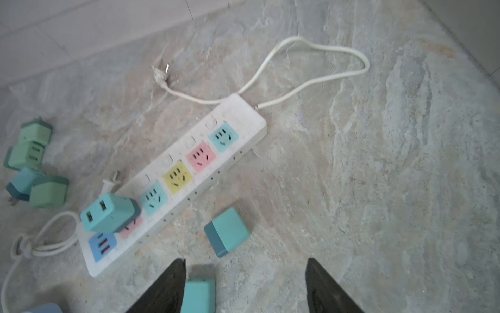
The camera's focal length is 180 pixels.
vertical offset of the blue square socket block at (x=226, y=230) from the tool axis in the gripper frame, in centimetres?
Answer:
down by 7.8cm
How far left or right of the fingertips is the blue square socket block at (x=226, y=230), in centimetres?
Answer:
left by 2.1cm
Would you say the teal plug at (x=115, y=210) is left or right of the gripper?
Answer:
left
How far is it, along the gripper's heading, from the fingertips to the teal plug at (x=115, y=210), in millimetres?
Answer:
roughly 106mm
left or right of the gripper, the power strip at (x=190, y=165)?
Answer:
left
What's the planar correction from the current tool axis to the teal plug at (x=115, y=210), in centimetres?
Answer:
left by 15.7cm; down by 5.3cm
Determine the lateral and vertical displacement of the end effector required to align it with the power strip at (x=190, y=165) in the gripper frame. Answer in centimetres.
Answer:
left by 7.9cm; down by 2.8cm
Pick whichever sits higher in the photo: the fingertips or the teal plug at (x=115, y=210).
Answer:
the teal plug at (x=115, y=210)
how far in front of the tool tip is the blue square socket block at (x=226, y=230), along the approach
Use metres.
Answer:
roughly 0.100m
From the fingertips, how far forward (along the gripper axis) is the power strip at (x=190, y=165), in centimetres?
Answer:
roughly 16.9cm
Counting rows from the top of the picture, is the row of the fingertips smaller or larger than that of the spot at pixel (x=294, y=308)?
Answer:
smaller
